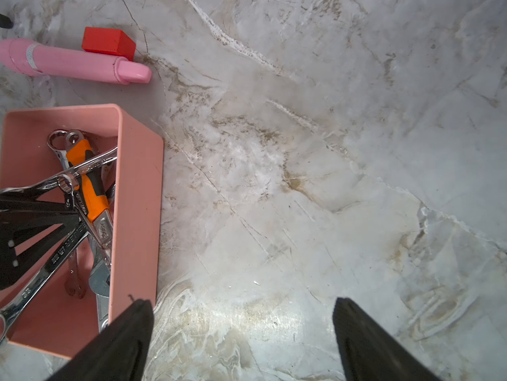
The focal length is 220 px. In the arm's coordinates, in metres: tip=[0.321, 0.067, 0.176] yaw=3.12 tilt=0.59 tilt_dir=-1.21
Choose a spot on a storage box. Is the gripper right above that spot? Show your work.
Storage box: at (56, 326)
Spot straight below the gripper: (279, 244)
Offset right in the picture ≈ -0.245 m
Offset up in the picture ≈ -0.087 m
Picture right, in the arm's axes = (cos(yaw), sin(yaw)) = (cos(3.12), sin(3.12)) = (-1.000, 0.022)
Picture up, in the arm's axes = (-sin(yaw), cos(yaw)) = (-0.022, -1.000)
Move = offset right × picture right + offset up × picture up = -0.245 × (-1.000, 0.022) + (-0.087) × (-0.022, -1.000) = (0.247, 0.082) m
New position = tip + move = (0.321, 0.067) + (0.247, 0.082) = (0.568, 0.149) m
Distance to move = √(0.247² + 0.082²) = 0.260 m
Lined up (within 0.02 m)? 0.260 ≥ 0.02, so no
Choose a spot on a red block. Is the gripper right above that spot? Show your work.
Red block: at (110, 41)
Spot straight below the gripper: (279, 244)
Offset right in the picture ≈ -0.211 m
Offset up in the picture ≈ 0.234 m
Picture right, in the arm's axes = (cos(yaw), sin(yaw)) = (cos(3.12), sin(3.12)) = (-1.000, 0.022)
Picture up, in the arm's axes = (-sin(yaw), cos(yaw)) = (-0.022, -1.000)
Move = offset right × picture right + offset up × picture up = -0.211 × (-1.000, 0.022) + 0.234 × (-0.022, -1.000) = (0.206, -0.239) m
New position = tip + move = (0.321, 0.067) + (0.206, -0.239) = (0.527, -0.172) m
Distance to move = √(0.206² + (-0.239)²) = 0.316 m
Lined up (within 0.02 m)? 0.316 ≥ 0.02, so no
